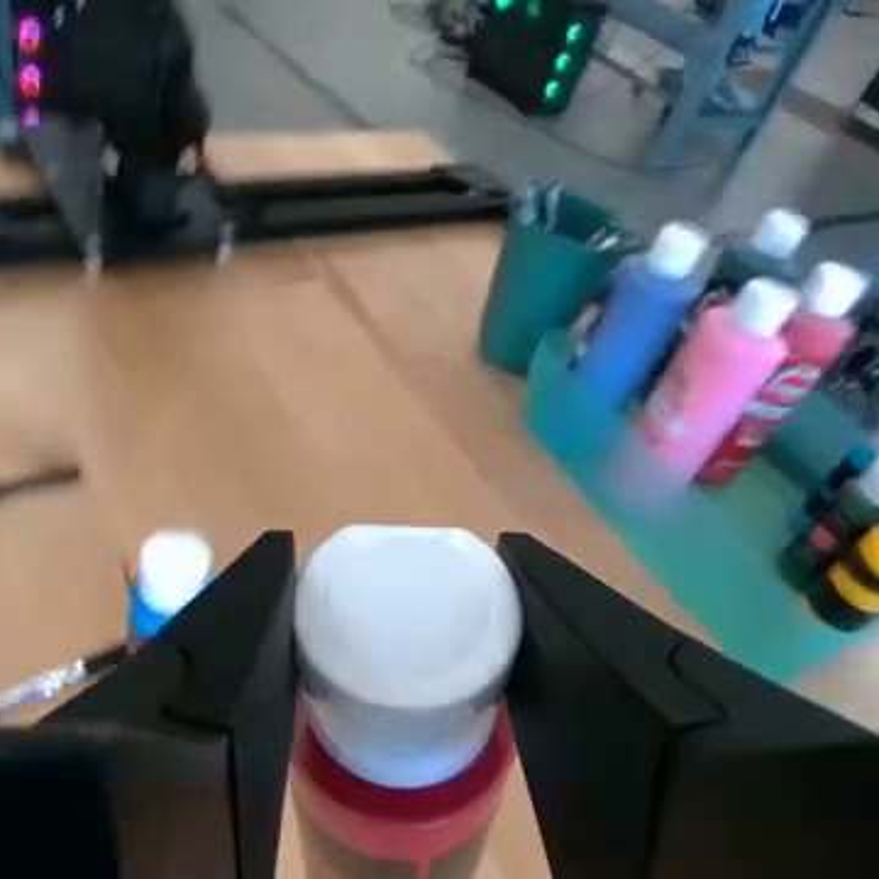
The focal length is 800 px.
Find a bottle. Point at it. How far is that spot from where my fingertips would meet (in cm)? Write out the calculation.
Where the fingertips would meet: at (405, 569), depth ≈ 10.9 cm
Bottle: at (816, 330), depth ≈ 47.7 cm
Forward = object depth − fingertip depth = 47.7 − 10.9 = 36.8 cm
Right of the fingertips ≈ 28.5 cm
Down from the fingertips ≈ -8.1 cm
Total distance = √(forward² + right² + down²) = √(36.8² + 28.5² + (-8.1)²) = 47.2 cm
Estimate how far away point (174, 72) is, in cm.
52.6
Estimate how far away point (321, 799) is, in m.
0.100
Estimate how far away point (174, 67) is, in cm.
52.5
